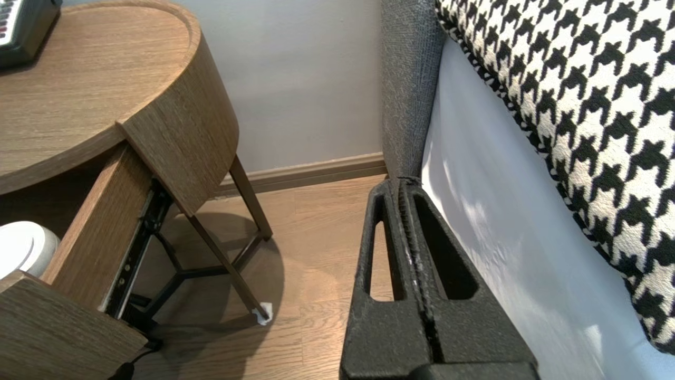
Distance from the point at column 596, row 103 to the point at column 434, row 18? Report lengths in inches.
approximately 7.9 in
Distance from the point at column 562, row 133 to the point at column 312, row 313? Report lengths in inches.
approximately 27.6 in
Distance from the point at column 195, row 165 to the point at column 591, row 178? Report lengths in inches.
approximately 14.2 in
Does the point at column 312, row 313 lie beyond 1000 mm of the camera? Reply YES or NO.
NO
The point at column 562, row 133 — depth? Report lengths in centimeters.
approximately 17.8 cm
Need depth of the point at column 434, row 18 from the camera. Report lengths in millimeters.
approximately 318 mm
